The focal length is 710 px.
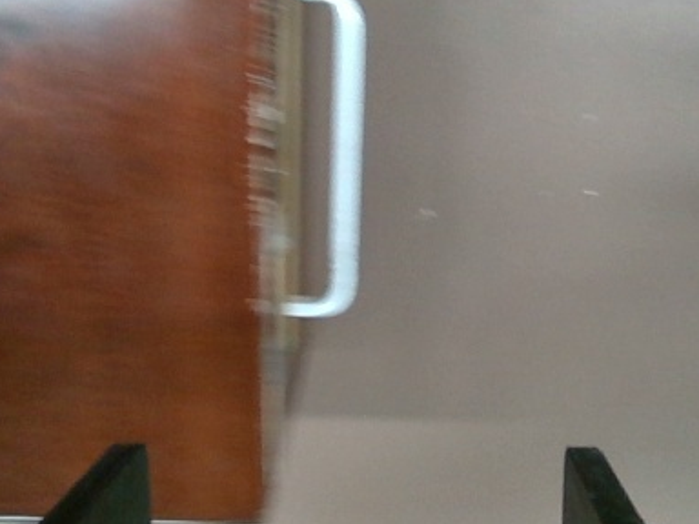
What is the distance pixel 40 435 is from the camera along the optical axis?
337 millimetres

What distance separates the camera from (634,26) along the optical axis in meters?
0.466

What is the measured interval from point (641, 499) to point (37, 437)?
462 mm

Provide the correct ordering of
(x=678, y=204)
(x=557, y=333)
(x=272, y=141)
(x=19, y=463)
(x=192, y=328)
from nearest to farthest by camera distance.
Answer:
(x=272, y=141) < (x=192, y=328) < (x=19, y=463) < (x=678, y=204) < (x=557, y=333)

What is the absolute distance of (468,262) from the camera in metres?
0.521

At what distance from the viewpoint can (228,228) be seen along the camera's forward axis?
1.003 ft

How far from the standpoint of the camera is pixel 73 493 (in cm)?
13.3

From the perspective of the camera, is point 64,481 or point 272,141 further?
point 64,481

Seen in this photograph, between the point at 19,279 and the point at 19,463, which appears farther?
the point at 19,463

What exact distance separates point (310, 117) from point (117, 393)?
0.799ft

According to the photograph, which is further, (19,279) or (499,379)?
(499,379)

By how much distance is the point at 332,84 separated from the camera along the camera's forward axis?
488mm

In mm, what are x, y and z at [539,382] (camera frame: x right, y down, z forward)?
(148, 94, 546)

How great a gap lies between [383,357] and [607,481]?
414 mm

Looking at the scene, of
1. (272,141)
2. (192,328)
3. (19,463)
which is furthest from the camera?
(19,463)

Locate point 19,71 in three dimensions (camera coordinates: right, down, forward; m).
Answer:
(-0.133, -0.077, 0.289)

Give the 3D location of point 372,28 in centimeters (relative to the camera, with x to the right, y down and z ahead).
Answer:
(1.6, -16.1, 47.6)

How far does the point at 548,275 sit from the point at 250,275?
283mm

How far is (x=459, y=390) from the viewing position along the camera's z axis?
0.551m

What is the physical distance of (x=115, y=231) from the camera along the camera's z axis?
30.8 cm

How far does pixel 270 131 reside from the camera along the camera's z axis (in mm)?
294

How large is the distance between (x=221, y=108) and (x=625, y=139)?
32.0 cm

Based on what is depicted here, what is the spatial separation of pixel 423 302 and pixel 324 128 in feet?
0.488
